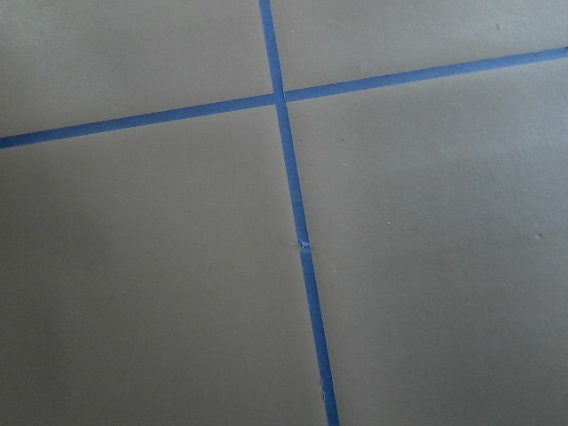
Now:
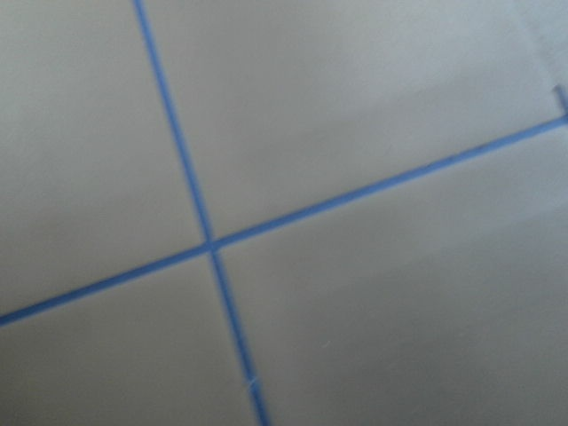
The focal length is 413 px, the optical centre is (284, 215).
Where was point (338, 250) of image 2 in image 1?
[419, 126]
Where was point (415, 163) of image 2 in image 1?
[525, 45]
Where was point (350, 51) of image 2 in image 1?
out of view
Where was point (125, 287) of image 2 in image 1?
[182, 125]
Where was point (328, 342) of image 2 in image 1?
[390, 220]
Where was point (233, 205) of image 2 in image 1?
[312, 55]
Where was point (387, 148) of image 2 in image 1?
[497, 22]
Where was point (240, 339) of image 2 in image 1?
[297, 200]
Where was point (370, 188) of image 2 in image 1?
[468, 64]
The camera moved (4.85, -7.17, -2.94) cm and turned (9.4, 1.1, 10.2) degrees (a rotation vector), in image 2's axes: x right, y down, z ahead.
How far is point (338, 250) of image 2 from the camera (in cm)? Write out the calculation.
Match in image 1: (419, 126)
Lens distortion: small
Corrected for the turn = (419, 126) rotated by (-9.4, -1.1, -10.2) degrees = (396, 174)
Shift in y = 174 − 250 = -76 px
Pixels from centre = 174 − 215 = -41 px
Depth = (focal length × move down − pixels from centre × move ahead) / shift = (413 × (-7.17) − (-41) × (-2.94)) / (-76) = (-2961.21 − 120.54) / (-76) = -3081.75 / (-76) = 40.5 cm
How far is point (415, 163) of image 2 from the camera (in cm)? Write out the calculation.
Match in image 1: (525, 45)
Lens distortion: small
Corrected for the turn = (525, 45) rotated by (-9.4, -1.1, -10.2) degrees = (475, 85)
Shift in y = 85 − 163 = -78 px
Pixels from centre = 85 − 215 = -130 px
Depth = (focal length × move down − pixels from centre × move ahead) / shift = (413 × (-7.17) − (-130) × (-2.94)) / (-78) = (-2961.21 − 382.2) / (-78) = -3343.41 / (-78) = 42.9 cm
